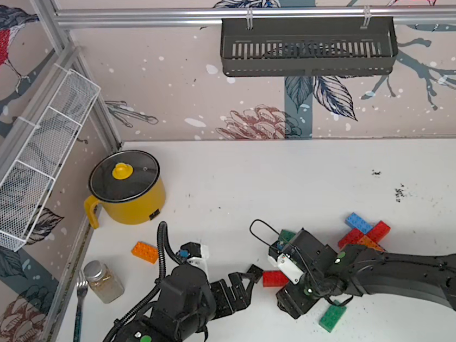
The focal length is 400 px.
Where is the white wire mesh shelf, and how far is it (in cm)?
(41, 148), 90.2 cm
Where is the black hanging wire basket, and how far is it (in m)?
(281, 46), 1.078 m
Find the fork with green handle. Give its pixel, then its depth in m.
(82, 288), 0.921 m
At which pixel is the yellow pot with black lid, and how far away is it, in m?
(128, 186), 0.981 m
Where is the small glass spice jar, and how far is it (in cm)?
(100, 277), 83.7 cm
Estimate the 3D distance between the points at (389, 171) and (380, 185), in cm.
5.5
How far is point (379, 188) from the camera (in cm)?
113.2
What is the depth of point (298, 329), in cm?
86.8
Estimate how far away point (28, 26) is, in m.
0.890
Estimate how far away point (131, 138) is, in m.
1.264
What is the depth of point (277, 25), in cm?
94.0
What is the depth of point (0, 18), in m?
0.807
